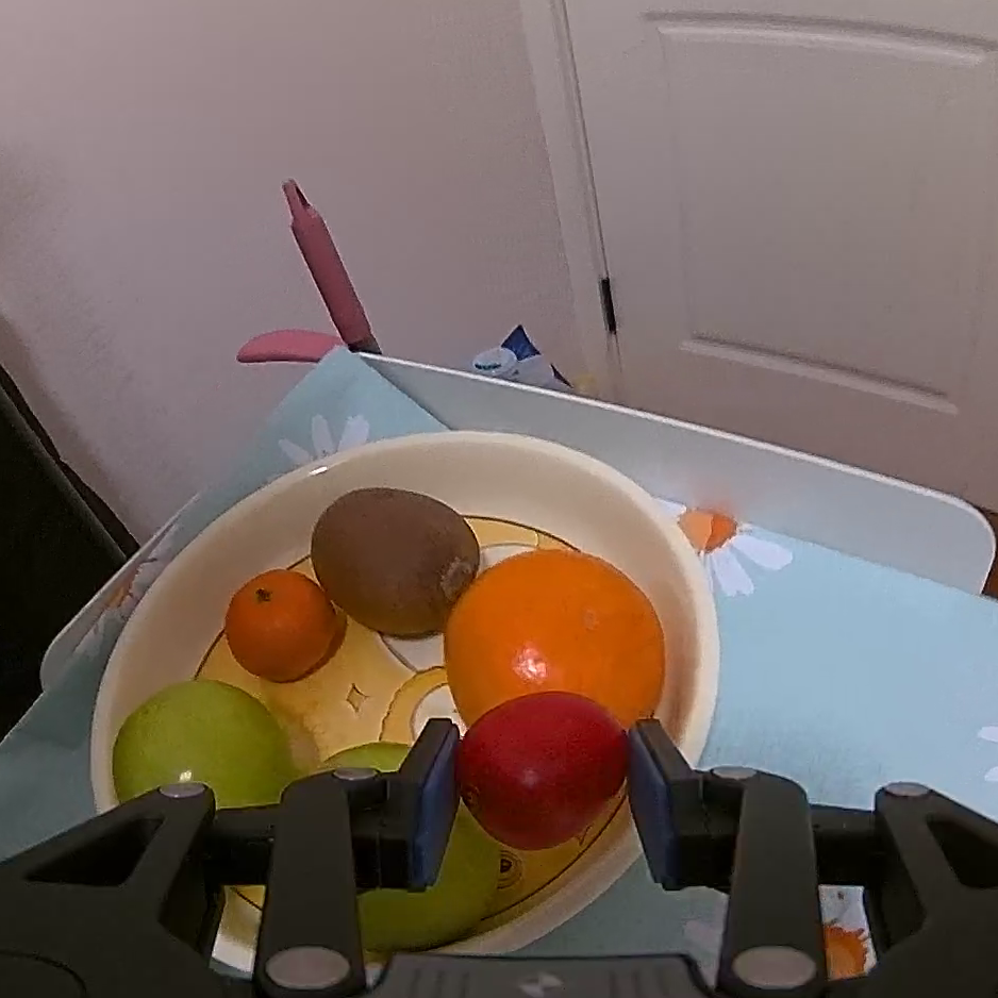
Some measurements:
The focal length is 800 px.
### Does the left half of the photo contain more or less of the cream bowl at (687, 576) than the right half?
less

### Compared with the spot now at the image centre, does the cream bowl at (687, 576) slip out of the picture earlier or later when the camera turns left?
earlier

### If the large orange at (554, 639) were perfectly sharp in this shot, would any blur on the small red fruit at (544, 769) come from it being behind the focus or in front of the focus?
in front of the focus

